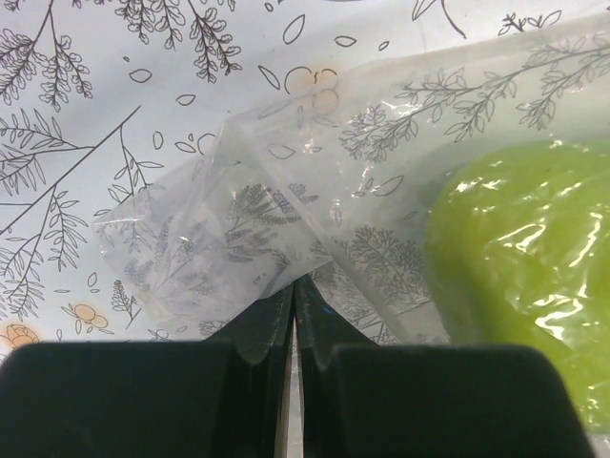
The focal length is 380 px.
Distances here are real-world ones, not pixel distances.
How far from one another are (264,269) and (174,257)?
0.120 feet

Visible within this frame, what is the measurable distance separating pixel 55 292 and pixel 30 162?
6.3cm

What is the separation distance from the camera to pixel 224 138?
0.409 feet

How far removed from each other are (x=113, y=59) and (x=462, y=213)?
11.1 cm

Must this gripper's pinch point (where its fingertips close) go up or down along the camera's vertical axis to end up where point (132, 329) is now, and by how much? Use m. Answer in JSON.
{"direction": "down", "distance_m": 0.028}

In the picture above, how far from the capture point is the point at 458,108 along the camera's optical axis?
0.113 meters

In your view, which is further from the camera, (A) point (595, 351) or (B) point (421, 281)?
(B) point (421, 281)

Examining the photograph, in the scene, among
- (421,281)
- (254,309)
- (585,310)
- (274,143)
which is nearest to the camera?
(585,310)

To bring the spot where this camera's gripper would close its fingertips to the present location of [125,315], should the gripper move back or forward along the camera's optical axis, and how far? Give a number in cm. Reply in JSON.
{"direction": "forward", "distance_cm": 2.2}

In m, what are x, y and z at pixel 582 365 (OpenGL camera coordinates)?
(0.060, -0.028, -0.078)

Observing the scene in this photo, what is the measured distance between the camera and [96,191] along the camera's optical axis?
139 millimetres

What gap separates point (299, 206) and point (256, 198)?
0.016 metres

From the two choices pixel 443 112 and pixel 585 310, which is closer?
pixel 585 310

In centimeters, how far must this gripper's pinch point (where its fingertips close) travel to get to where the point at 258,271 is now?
1.5

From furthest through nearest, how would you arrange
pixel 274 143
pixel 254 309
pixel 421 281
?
pixel 421 281, pixel 274 143, pixel 254 309

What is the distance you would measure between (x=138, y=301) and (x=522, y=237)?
0.150m

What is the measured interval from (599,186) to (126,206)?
144 mm

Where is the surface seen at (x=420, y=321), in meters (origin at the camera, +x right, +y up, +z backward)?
(0.052, -0.037, -0.157)

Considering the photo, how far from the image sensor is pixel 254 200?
13.5 cm

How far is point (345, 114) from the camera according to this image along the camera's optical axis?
0.385 ft

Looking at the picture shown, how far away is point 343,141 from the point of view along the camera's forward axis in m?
0.122

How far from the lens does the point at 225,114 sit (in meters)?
0.120

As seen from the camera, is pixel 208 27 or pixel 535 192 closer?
pixel 535 192

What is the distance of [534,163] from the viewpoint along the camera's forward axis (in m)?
0.086

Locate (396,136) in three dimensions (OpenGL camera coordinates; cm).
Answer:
(3.2, 3.1, -11.9)

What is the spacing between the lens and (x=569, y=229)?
0.254 ft

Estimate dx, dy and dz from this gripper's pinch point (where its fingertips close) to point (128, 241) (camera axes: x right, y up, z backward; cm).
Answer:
(-6.7, 1.4, 0.0)
